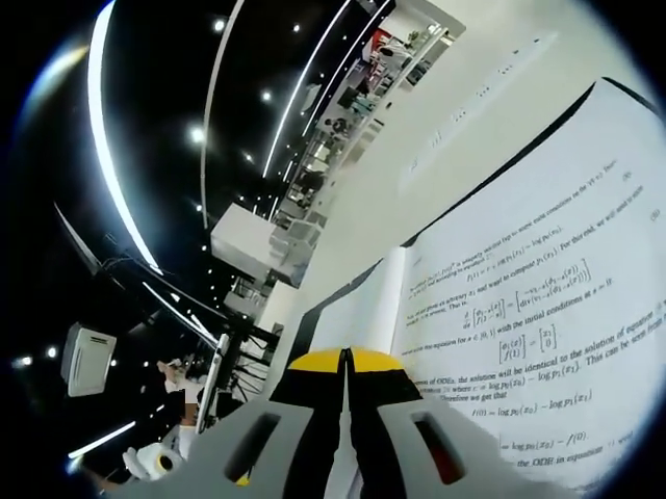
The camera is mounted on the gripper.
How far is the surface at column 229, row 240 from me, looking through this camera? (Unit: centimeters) Around 417.5 centimeters.
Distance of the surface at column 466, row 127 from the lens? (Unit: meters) Around 0.158 meters.
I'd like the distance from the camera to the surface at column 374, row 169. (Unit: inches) Around 17.8 inches.
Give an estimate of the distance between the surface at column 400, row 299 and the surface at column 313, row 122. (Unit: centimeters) Around 577.7 centimeters.
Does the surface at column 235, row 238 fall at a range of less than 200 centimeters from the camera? Nope.
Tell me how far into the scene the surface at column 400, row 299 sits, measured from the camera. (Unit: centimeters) Around 12.9 centimeters.
